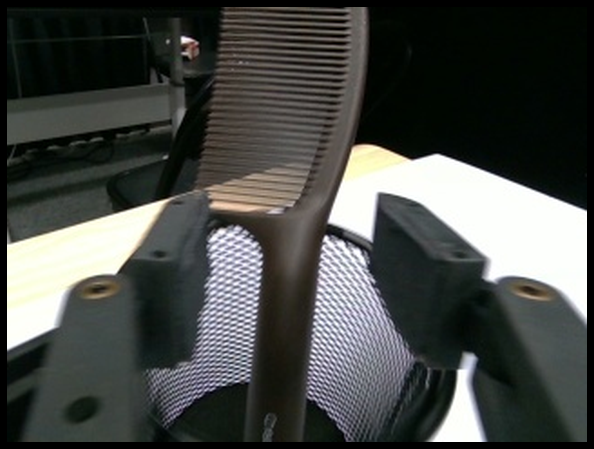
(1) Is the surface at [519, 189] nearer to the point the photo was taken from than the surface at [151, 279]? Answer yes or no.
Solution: no
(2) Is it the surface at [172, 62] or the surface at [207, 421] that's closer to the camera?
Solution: the surface at [207, 421]
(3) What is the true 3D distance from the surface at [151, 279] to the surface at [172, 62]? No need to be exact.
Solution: 1589 mm
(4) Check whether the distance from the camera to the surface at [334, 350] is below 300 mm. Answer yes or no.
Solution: yes
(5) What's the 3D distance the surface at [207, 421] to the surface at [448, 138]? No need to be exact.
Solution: 1156 mm
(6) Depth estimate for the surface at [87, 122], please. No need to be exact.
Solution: 1393 mm
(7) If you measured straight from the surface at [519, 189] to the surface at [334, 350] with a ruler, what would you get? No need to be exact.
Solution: 354 mm
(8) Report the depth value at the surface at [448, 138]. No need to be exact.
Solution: 1169 mm
